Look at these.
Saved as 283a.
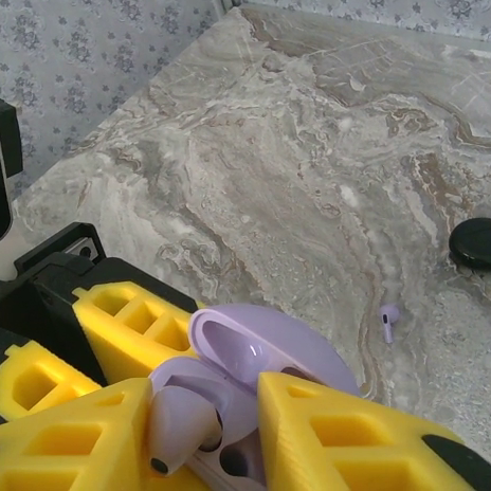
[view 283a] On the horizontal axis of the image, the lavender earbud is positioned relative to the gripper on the right.
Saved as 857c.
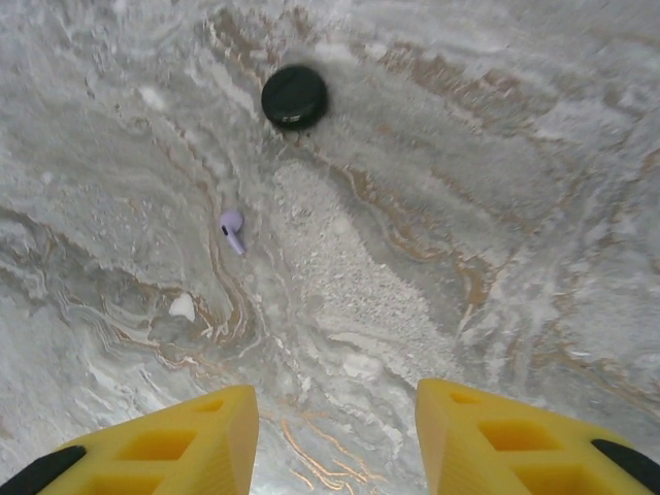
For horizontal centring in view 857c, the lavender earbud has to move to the right.
